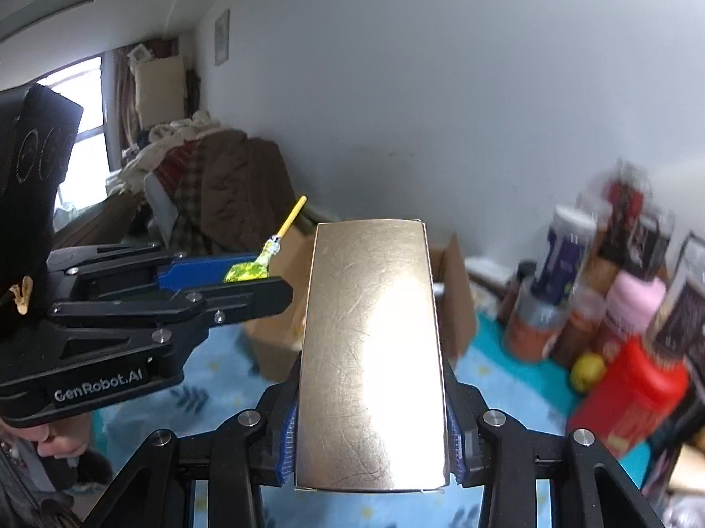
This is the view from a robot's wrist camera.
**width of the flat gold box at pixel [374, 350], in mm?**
About 44 mm.

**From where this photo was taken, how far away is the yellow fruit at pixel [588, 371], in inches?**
About 13.3 in.

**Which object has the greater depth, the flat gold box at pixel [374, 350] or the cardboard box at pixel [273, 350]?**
The cardboard box.

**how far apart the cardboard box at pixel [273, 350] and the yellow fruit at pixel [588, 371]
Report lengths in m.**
About 0.411 m.

